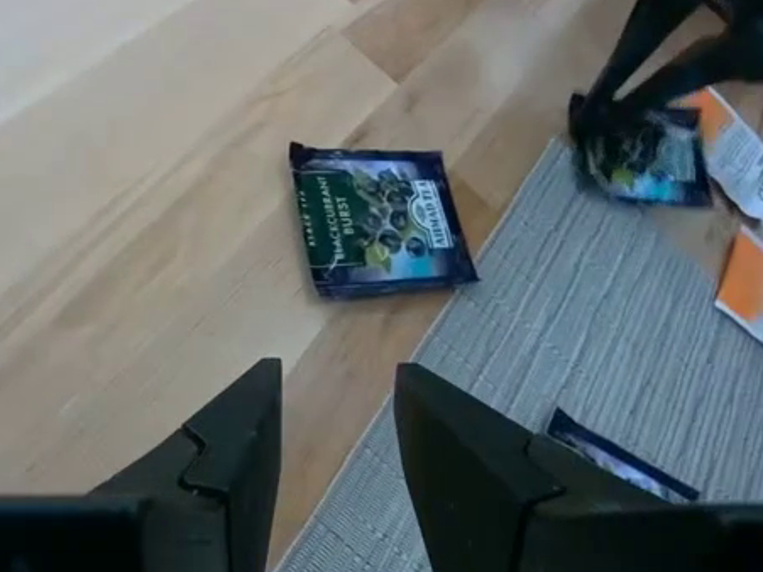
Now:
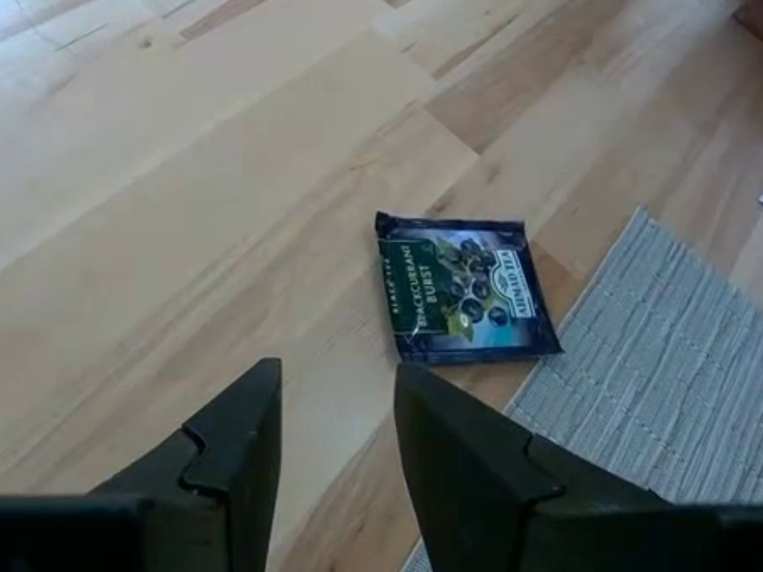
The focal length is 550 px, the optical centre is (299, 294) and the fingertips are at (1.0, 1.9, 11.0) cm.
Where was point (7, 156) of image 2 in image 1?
out of view
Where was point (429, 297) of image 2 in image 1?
[346, 230]
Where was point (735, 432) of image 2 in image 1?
[635, 350]
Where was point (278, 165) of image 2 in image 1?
[184, 92]
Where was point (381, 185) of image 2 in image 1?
[295, 114]
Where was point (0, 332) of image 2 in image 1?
out of view
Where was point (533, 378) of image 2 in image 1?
[451, 307]
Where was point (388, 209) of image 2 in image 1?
[303, 139]
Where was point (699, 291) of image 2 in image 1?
[607, 219]
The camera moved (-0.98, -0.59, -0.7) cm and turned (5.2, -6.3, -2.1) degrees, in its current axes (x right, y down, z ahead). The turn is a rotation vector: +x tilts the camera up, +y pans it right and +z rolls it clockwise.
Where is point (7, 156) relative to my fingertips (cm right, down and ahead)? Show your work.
Match in image 1: out of view, so can't triangulate
Depth ≈ 21.0 cm
Right of the camera ≈ -11.3 cm
Down from the camera ≈ -5.3 cm
Offset = (right, down, depth) - fingertips = (-11.3, -5.3, 21.0) - (1.0, 1.9, 11.0) = (-12.3, -7.2, 10.0) cm
Would the fingertips close on that exact spot? no
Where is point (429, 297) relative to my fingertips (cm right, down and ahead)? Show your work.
Match in image 1: (346, 230)
Lens distortion: small
With the camera's turn undone = (346, 230) rotated by (-5.2, 6.3, 2.1) degrees = (409, 283)
Shift in x = 409 - 429 = -20 px
Pixels from centre = 409 - 299 = 110 px
Depth = (focal length × move right - pixels from centre × move ahead) / shift = (550 × (-0.98) - 110 × (-0.7)) / (-20) = (-539 - (-77)) / (-20) = -462 / (-20) = 23.1 cm
Right of the camera = (x - centre x) × depth / focal length = (429 - 299) × 23.1 / 550 = 5.5 cm
Down from the camera = (y - centre y) × depth / focal length = (297 - 294) × 23.1 / 550 = 0.1 cm
Offset = (right, down, depth) - fingertips = (5.5, 0.1, 23.1) - (1.0, 1.9, 11.0) = (4.5, -1.8, 12.1) cm
Would the fingertips close on that exact spot? no
